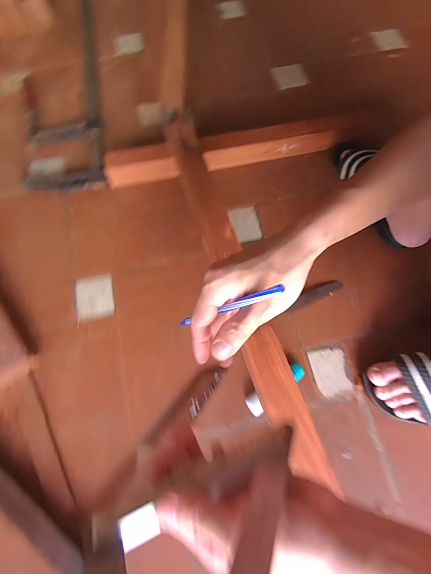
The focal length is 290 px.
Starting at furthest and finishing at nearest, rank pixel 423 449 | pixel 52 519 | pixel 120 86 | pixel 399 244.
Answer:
pixel 120 86, pixel 399 244, pixel 423 449, pixel 52 519

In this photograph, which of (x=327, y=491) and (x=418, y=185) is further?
(x=418, y=185)

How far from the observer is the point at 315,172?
0.608m

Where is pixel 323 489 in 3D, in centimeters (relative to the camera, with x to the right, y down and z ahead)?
(8.5, 15.9, 22.9)

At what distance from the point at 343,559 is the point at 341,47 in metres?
1.007

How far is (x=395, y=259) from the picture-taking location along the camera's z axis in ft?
1.761

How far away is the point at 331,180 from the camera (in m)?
0.600

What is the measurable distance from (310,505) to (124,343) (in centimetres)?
35.4

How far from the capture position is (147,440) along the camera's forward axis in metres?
0.444

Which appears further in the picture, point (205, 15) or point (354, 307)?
point (205, 15)

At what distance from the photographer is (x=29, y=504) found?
1.320 feet

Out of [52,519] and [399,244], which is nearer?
[52,519]

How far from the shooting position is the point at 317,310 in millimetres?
514

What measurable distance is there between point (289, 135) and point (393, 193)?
37.6 centimetres

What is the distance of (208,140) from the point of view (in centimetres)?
55.7

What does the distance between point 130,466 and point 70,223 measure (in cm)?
44.2

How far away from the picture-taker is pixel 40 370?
477 millimetres

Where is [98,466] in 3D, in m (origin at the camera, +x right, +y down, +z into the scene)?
(-0.173, 0.264, 0.431)

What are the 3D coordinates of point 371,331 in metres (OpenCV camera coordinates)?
(0.274, 0.077, 0.501)

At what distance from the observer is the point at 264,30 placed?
865 mm

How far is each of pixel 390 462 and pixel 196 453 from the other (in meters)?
0.357

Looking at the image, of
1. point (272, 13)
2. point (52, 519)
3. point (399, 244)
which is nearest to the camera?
point (52, 519)

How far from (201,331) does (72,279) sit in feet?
1.257
